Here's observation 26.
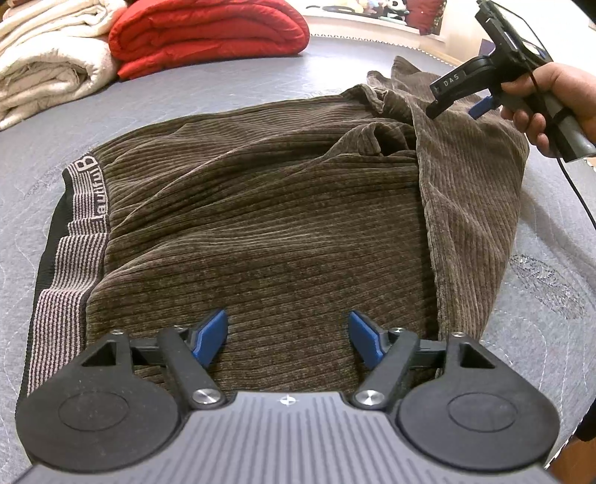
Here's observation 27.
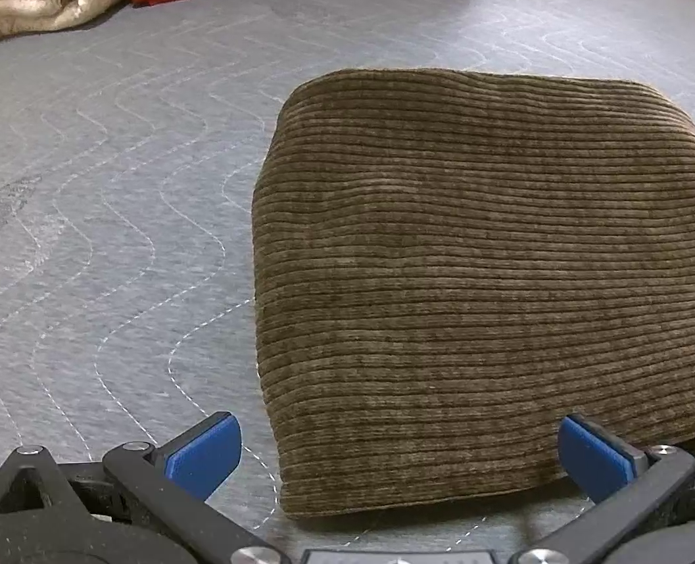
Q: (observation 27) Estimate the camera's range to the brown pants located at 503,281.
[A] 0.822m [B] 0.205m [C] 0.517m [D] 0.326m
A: [B]
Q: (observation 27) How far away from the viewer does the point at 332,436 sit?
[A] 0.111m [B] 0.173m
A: [B]
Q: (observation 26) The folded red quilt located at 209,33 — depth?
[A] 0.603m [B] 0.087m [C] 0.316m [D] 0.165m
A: [A]
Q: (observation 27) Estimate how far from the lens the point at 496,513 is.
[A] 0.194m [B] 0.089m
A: [A]
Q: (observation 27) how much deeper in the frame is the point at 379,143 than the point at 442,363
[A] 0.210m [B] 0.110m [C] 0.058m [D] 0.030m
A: [C]
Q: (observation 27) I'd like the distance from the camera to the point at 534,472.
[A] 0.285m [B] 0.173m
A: [B]
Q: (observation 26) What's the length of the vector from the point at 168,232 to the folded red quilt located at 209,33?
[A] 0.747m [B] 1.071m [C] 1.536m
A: [A]
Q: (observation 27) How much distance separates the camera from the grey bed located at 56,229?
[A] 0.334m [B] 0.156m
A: [A]
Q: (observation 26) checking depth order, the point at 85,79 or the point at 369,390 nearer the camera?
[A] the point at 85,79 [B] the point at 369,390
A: [B]
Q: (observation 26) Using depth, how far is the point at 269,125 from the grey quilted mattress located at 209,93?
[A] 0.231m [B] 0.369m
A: [A]
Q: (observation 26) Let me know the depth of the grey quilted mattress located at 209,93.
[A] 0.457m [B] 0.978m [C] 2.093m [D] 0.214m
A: [A]
